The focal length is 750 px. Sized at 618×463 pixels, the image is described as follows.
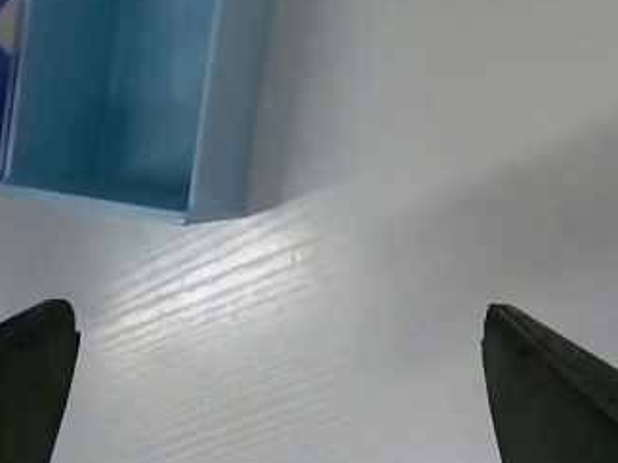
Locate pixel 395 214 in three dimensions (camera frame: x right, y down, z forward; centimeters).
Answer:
(3.7, -0.7, 31.7)

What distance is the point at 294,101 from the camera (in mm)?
323

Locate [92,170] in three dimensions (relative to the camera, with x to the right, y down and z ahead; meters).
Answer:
(-0.096, -0.027, 0.332)

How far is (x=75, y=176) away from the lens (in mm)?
318

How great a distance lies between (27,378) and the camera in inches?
4.97

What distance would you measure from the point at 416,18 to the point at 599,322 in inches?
5.77

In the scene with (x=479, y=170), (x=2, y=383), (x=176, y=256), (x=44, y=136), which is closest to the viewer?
(x=2, y=383)

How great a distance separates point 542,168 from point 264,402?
0.509 feet

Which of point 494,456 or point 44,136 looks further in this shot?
point 494,456

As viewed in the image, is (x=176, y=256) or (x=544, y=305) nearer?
(x=544, y=305)

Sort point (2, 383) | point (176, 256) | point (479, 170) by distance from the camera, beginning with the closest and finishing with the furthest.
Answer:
point (2, 383) → point (479, 170) → point (176, 256)

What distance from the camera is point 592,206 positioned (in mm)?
303

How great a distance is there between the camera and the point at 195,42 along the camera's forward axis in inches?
12.90

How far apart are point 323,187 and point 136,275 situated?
0.094m

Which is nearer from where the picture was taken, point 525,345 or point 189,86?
point 525,345

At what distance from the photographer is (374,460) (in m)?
0.323

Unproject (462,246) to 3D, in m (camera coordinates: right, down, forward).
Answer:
(0.064, 0.006, 0.313)

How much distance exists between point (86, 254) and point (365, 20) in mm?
163

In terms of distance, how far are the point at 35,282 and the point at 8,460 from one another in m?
0.244

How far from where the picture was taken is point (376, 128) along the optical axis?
317 mm

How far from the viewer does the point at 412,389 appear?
12.54 inches

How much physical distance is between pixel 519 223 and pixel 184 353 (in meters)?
0.156

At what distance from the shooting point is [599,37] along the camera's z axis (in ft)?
0.986
